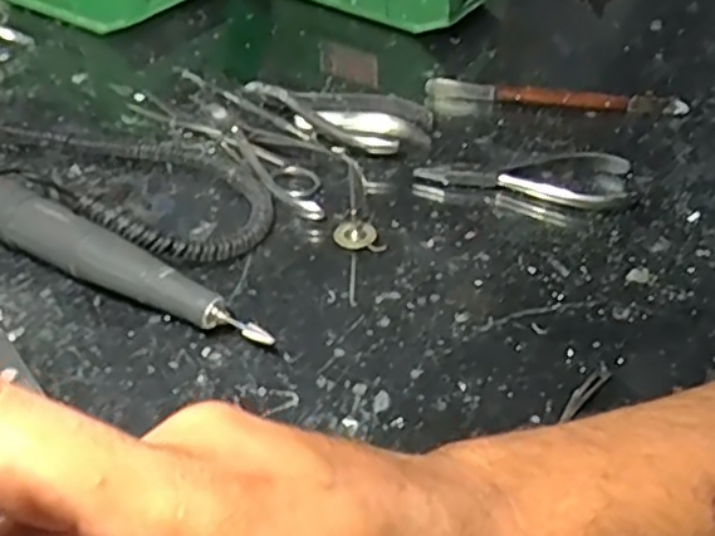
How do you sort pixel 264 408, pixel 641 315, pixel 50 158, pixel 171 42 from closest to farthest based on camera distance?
pixel 264 408, pixel 641 315, pixel 50 158, pixel 171 42

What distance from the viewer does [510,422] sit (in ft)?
1.040

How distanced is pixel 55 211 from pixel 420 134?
22.0cm

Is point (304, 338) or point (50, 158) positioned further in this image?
point (50, 158)

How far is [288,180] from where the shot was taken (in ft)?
1.454

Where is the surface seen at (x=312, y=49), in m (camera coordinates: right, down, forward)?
(-0.036, -0.183, 0.662)

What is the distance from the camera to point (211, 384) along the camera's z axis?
33.7cm

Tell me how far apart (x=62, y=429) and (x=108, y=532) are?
20 millimetres

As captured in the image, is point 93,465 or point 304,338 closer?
point 93,465

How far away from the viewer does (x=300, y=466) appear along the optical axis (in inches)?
6.65

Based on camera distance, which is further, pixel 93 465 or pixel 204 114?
pixel 204 114

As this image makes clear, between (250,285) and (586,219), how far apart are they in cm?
18.6

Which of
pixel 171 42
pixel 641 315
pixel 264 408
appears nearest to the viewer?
pixel 264 408

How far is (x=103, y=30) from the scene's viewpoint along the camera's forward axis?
57.6 centimetres

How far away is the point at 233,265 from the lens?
15.62 inches

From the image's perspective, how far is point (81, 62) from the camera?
54.7cm

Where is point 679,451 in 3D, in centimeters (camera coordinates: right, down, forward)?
(9.5, 5.4, 22.0)

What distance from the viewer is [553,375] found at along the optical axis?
0.339 metres

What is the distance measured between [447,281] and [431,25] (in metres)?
0.271

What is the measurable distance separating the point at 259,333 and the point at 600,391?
0.151m

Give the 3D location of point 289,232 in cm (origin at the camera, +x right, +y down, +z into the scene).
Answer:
(-3.4, -1.8, 41.2)

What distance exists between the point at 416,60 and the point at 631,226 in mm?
242

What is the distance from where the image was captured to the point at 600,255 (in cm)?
39.8
